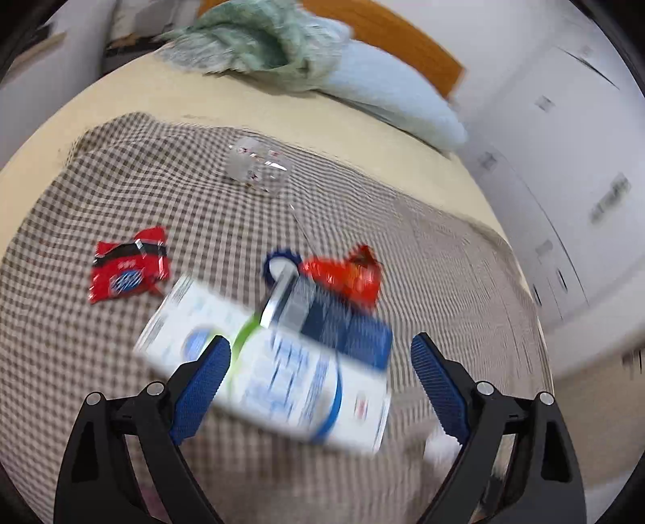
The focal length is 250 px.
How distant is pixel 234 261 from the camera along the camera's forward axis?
0.270 m

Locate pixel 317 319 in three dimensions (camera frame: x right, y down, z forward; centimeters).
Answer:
(-0.2, 3.9, 20.3)

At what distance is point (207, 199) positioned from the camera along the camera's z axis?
292 mm

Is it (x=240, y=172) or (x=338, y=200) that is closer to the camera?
(x=240, y=172)

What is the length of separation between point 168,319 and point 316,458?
0.619ft

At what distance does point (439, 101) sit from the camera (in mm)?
873

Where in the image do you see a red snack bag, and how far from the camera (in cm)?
(346, 277), 23.9 cm

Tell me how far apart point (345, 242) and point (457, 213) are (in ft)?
1.808

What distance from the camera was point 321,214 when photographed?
383 mm

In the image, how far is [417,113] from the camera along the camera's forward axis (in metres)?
0.846

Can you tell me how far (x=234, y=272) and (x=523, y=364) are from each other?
2.516ft

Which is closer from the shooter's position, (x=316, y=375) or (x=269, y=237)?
(x=316, y=375)

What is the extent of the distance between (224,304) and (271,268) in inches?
4.65

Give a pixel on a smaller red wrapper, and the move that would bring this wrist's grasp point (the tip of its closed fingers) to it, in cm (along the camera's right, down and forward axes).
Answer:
[128, 271], offset (-18.2, -3.6, 5.6)

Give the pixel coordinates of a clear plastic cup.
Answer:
[257, 167]

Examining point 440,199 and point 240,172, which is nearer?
point 240,172

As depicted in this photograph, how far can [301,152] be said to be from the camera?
0.454 m

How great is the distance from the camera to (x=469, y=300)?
0.480m

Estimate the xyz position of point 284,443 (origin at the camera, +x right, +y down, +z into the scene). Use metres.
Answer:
(-0.033, 0.161, 0.192)

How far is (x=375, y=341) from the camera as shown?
0.715ft
